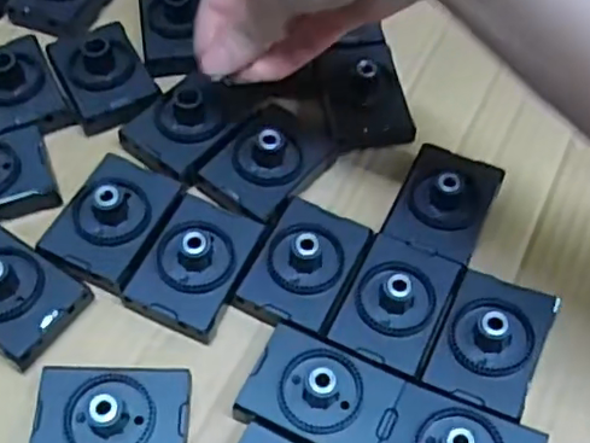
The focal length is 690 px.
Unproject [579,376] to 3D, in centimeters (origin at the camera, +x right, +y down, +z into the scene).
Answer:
(11.8, 6.4, 28.1)

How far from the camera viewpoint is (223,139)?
33.7cm

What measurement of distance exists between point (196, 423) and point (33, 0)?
0.25m

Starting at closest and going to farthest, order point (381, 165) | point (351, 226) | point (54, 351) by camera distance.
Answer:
point (54, 351) → point (351, 226) → point (381, 165)

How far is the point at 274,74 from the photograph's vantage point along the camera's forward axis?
0.31 m

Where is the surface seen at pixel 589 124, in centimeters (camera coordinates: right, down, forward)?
(9.6, -3.1, 22.7)

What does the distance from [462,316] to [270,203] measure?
100 mm

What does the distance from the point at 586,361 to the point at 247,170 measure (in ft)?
0.56

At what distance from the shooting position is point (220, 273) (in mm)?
299

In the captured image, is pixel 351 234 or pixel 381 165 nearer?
pixel 351 234

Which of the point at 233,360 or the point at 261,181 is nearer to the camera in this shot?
the point at 233,360

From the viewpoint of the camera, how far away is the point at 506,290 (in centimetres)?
29.7

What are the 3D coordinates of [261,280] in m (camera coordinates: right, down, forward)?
(-0.015, 0.026, 0.300)

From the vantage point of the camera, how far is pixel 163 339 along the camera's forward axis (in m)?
0.30

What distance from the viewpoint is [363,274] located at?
0.30 m

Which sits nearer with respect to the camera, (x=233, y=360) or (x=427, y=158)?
(x=233, y=360)

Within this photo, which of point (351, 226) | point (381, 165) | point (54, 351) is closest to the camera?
point (54, 351)

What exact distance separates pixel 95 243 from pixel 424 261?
5.67 inches

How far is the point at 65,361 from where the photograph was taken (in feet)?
0.94

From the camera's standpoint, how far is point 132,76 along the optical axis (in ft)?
1.17

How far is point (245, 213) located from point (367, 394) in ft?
0.33

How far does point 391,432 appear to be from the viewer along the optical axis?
264mm

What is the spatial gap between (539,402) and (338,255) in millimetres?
104
